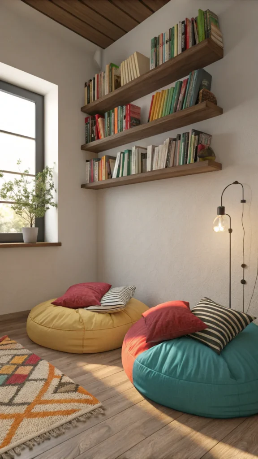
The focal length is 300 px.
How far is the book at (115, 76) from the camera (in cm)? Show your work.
Edges: (114, 64), (114, 90)
True size ~ 28.3 cm
Size in pixels = 90 - 64 = 26 px
Depth = focal length * true size / size in pixels = 300 * 28.3 / 26 = 326.5 cm
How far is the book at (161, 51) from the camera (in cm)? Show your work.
Edges: (161, 33), (161, 64)
True size ~ 27.8 cm
Size in pixels = 64 - 33 = 31 px
Depth = focal length * true size / size in pixels = 300 * 27.8 / 31 = 269.0 cm
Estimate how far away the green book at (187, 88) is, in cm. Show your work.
Edges: (190, 72), (184, 109)
True size ~ 30.8 cm
Size in pixels = sqrt((190 - 184)**2 + (109 - 72)**2) = 37 px
Depth = focal length * true size / size in pixels = 300 * 30.8 / 37 = 249.7 cm
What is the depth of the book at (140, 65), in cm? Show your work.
Edges: (136, 51), (140, 76)
True size ~ 24.5 cm
Size in pixels = sqrt((140 - 136)**2 + (76 - 51)**2) = 25 px
Depth = focal length * true size / size in pixels = 300 * 24.5 / 25 = 294.0 cm
